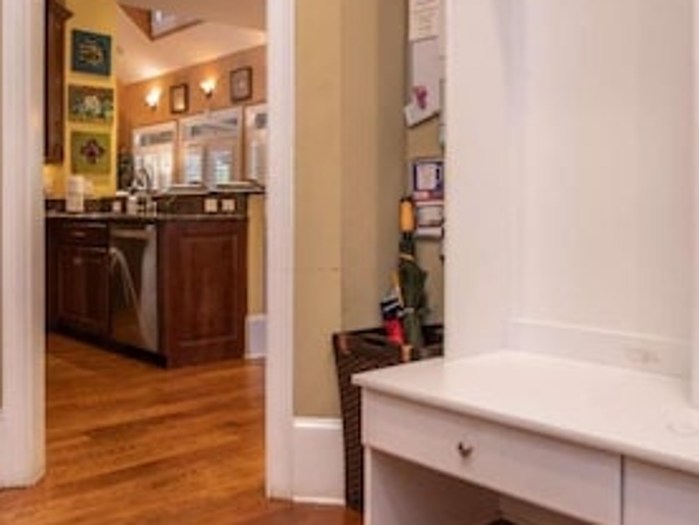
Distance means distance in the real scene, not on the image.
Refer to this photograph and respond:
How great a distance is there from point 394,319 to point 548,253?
1.71 ft

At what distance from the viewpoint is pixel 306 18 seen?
2175 millimetres

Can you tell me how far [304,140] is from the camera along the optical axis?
2.21m

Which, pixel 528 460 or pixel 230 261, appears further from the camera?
pixel 230 261

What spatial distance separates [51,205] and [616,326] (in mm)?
4801

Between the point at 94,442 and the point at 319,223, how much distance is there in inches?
53.3

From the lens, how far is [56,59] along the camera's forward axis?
5120 mm

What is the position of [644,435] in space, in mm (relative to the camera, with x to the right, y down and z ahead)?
(542, 317, 1380)

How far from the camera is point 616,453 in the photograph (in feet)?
4.50

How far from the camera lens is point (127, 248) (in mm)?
4272

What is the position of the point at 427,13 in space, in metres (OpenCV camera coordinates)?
(0.25, -0.83, 2.27)

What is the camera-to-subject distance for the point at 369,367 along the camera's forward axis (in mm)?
2144

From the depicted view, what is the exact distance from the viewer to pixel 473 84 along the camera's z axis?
1904 mm

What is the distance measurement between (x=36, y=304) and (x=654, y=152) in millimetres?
1933

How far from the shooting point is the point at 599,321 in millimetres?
1898

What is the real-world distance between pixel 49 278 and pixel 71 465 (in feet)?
10.0

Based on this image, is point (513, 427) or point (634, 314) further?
point (634, 314)

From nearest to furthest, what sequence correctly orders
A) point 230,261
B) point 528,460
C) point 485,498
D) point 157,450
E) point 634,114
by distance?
1. point 528,460
2. point 634,114
3. point 485,498
4. point 157,450
5. point 230,261

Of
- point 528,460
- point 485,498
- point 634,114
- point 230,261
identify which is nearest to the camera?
point 528,460

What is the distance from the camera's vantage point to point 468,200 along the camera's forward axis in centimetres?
192

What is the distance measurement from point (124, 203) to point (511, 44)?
3515mm

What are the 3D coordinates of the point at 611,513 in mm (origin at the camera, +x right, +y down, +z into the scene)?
(483, 466, 1389)
